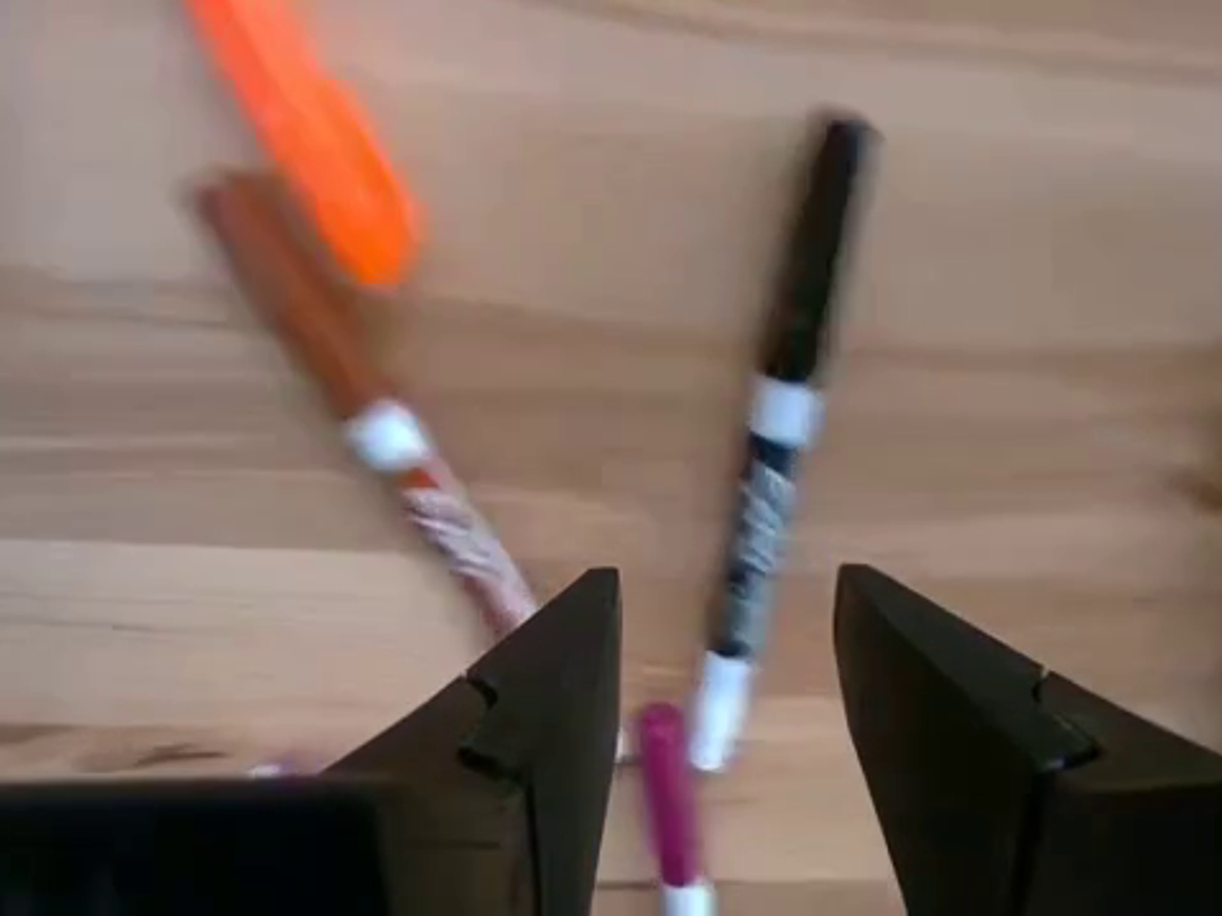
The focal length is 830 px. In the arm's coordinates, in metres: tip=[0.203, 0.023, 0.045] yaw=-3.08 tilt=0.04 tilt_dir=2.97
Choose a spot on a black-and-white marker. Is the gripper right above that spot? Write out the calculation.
Black-and-white marker: at (771, 445)
Spot straight below the gripper: (701, 437)
Error right in the image ≈ 0.014 m
Error up in the image ≈ 0.000 m
Image right, in the arm's axes = (cos(yaw), sin(yaw)) = (cos(-3.08), sin(-3.08)) = (-0.998, -0.062)
Image up, in the arm's axes = (-sin(yaw), cos(yaw)) = (0.062, -0.998)
Move = error right · image right + error up · image up = 0.014 · (-0.998, -0.062) + 0.000 · (0.062, -0.998) = (-0.014, -0.001) m
Goal = tip + move = (0.203, 0.023) + (-0.014, -0.001) = (0.189, 0.022) m
Length of the move = √((-0.014)² + (-0.001)²) = 0.014 m
Lined up (within 0.02 m)? 0.014 < 0.02, so yes
